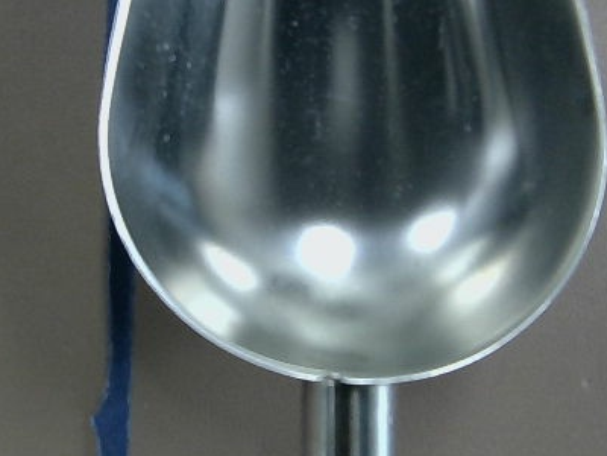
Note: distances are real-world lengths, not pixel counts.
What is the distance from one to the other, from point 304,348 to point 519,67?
85mm

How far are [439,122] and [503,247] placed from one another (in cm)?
3.2

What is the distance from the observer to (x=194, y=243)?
0.502 feet

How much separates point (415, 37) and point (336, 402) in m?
0.087

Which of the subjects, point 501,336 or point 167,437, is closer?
point 501,336

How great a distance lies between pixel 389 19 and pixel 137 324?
9.8 cm

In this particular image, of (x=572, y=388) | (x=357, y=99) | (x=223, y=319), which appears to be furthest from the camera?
(x=572, y=388)

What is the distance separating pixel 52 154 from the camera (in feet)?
0.569

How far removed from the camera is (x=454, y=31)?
0.170 m

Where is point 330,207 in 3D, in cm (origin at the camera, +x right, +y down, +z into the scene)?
(0.6, -0.5, 16.0)

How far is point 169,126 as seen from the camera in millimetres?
159

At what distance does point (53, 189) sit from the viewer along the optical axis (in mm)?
174

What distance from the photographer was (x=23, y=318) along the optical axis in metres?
0.176

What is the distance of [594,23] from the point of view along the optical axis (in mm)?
183

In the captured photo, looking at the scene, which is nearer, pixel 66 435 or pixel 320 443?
pixel 320 443

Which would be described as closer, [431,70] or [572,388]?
[431,70]

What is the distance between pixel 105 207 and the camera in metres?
0.176

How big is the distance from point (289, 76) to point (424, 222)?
0.046 metres

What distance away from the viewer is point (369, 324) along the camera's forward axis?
0.151m

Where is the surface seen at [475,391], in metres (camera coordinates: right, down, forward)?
(0.045, 0.042, 0.187)

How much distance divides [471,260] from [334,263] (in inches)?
1.21

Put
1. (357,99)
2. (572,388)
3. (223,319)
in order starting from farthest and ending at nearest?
1. (572,388)
2. (357,99)
3. (223,319)

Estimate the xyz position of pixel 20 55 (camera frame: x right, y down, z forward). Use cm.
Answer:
(-7.1, -4.3, 17.1)
